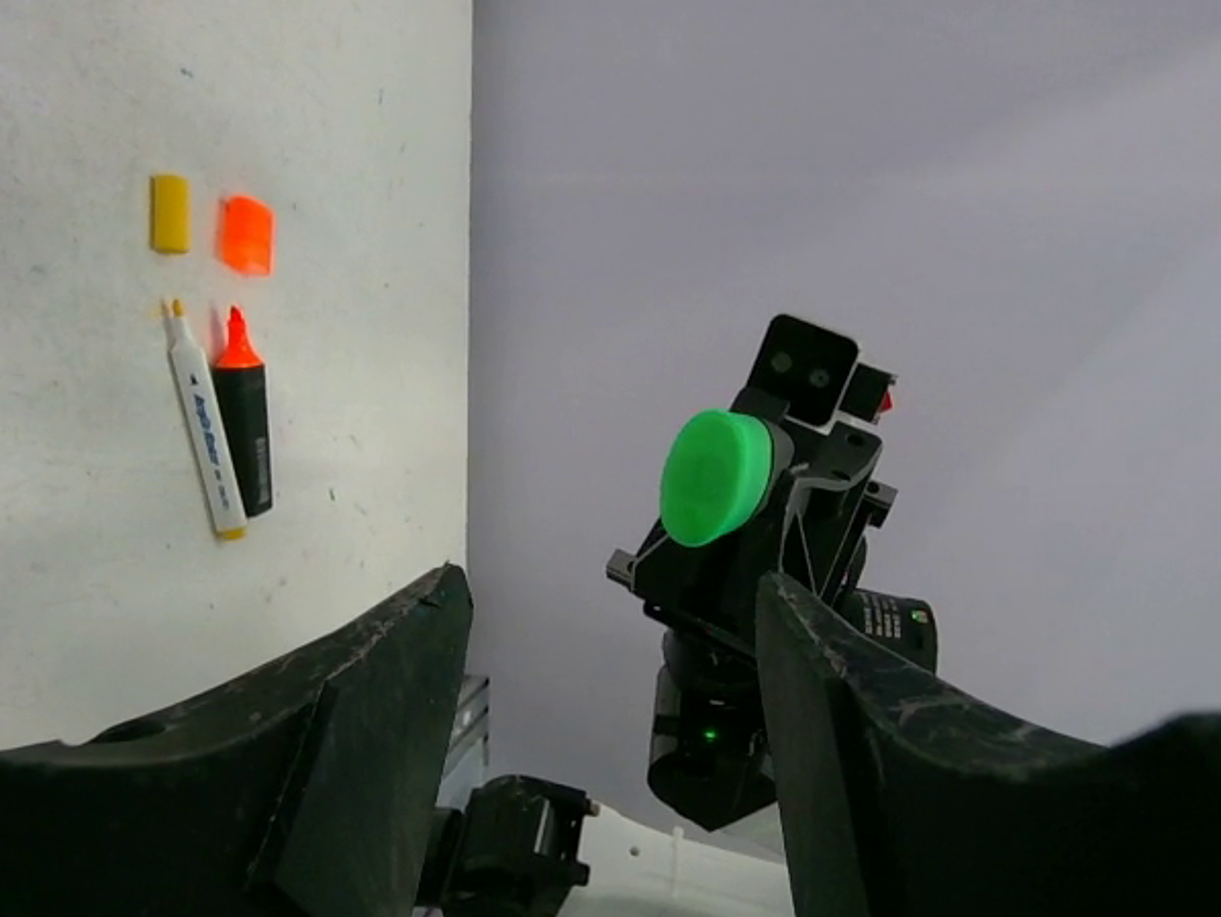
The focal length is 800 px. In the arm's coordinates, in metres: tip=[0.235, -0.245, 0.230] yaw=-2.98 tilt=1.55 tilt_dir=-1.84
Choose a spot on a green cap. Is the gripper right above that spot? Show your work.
Green cap: at (719, 460)
Spot straight below the gripper: left of the image
Gap right in the image ≈ -0.008 m (measured parallel to the ground, though from here the point appears right of the landing spot)
Gap up in the image ≈ 0.022 m
Image right, in the arm's axes = (cos(yaw), sin(yaw)) = (cos(-2.98), sin(-2.98)) = (-0.987, -0.161)
Image up, in the arm's axes = (-sin(yaw), cos(yaw)) = (0.161, -0.987)
Move = gap right · image right + gap up · image up = -0.008 · (-0.987, -0.161) + 0.022 · (0.161, -0.987) = (0.011, -0.020) m
New position = tip + move = (0.235, -0.245) + (0.011, -0.020) = (0.246, -0.265) m
Distance to move = √(0.011² + (-0.020)²) = 0.023 m
Lined up (within 0.02 m)? 0.023 ≥ 0.02, so no
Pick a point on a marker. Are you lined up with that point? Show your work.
Marker: at (188, 358)
Spot straight below the gripper: left of the image
Gap right in the image ≈ 0.157 m
Gap up in the image ≈ 0.121 m
Image right, in the arm's axes = (cos(yaw), sin(yaw)) = (cos(-2.98), sin(-2.98)) = (-0.987, -0.161)
Image up, in the arm's axes = (-sin(yaw), cos(yaw)) = (0.161, -0.987)
Move = gap right · image right + gap up · image up = 0.157 · (-0.987, -0.161) + 0.121 · (0.161, -0.987) = (-0.135, -0.145) m
New position = tip + move = (0.235, -0.245) + (-0.135, -0.145) = (0.100, -0.390) m
Distance to move = √((-0.135)² + (-0.145)²) = 0.198 m
Lined up (within 0.02 m)? 0.198 ≥ 0.02, so no
